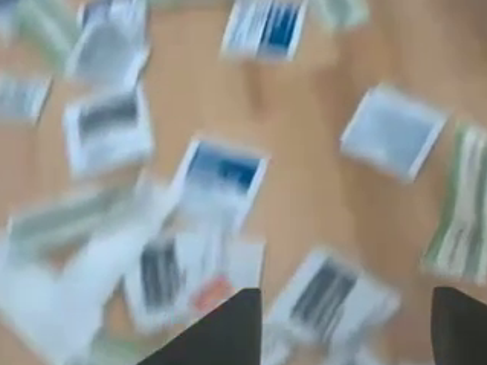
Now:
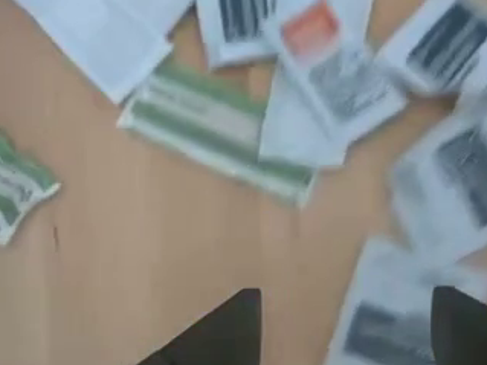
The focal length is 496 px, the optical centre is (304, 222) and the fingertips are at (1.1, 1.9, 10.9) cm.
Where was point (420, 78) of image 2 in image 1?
[302, 329]
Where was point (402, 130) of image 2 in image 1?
out of view
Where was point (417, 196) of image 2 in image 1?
out of view
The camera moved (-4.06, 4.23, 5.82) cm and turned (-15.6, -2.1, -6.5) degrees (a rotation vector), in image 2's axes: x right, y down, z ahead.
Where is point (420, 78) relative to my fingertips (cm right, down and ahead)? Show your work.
Match in image 1: (302, 329)
Lens distortion: small
With the camera's turn undone = (302, 329) rotated by (15.6, 2.1, 6.5) degrees = (316, 193)
Parallax in y = 193 - 78 = 115 px
Pixels from centre = 193 - 222 = -29 px
Depth = (focal length * move down - pixels from centre * move ahead) / parallax = (496 * 4.23 - (-29) * 5.82) / 115 = (2098.08 - (-168.78)) / 115 = 2266.86 / 115 = 19.7 cm
Right of the camera = (x - centre x) * depth / focal length = (420 - 304) * 19.7 / 496 = 4.6 cm
Down from the camera = (y - centre y) * depth / focal length = (78 - 222) * 19.7 / 496 = -5.7 cm
From the fingertips = (right, down, depth) - fingertips = (4.6, -5.7, 19.7) - (1.1, 1.9, 10.9) = (3.5, -7.6, 8.8) cm
If I closed now, would that point be between the fingertips? no
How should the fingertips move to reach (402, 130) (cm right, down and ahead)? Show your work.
Match in image 1: out of view, so can't triangulate
Depth: about 19.9 cm
Right of the camera = (x - centre x) * depth / focal length = (402 - 304) * 19.9 / 496 = 3.9 cm
Down from the camera = (y - centre y) * depth / focal length = (130 - 222) * 19.9 / 496 = -3.7 cm
From the fingertips = (right, down, depth) - fingertips = (3.9, -3.7, 19.9) - (1.1, 1.9, 10.9) = (2.8, -5.6, 9.0) cm
If I closed now, would that point be between the fingertips? no
